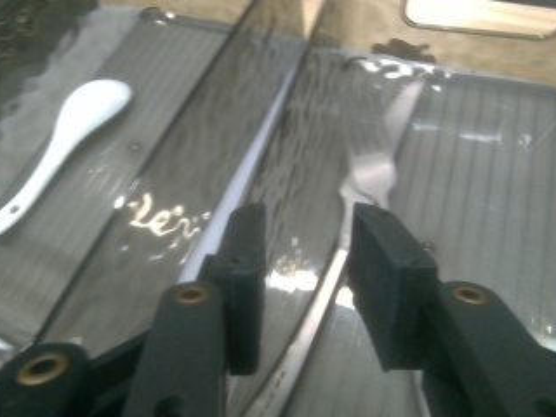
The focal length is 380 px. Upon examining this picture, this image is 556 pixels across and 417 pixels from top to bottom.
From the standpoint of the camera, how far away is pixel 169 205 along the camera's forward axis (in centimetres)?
17.7

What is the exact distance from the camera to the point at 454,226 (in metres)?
0.202

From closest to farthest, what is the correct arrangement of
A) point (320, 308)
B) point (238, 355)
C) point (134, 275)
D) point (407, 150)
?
point (238, 355) < point (134, 275) < point (320, 308) < point (407, 150)

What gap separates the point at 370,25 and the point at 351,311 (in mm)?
181

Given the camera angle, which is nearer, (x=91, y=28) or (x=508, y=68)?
(x=508, y=68)

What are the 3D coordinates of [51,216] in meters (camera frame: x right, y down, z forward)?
(-0.146, 0.005, 0.241)

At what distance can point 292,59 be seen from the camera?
260 mm

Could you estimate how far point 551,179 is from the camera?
20.6 centimetres

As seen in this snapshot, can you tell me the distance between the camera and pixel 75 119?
253 mm

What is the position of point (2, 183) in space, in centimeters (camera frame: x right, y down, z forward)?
(-18.7, -1.7, 25.3)

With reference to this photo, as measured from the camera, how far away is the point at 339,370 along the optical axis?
0.180 meters

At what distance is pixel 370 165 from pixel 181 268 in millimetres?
124

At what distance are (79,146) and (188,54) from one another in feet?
0.347

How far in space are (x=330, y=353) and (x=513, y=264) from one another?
0.333 feet

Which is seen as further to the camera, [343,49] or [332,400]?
[343,49]

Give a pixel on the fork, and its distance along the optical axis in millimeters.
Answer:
(370,176), 222 millimeters

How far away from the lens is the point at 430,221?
0.673 feet

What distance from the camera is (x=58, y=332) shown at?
0.136 metres
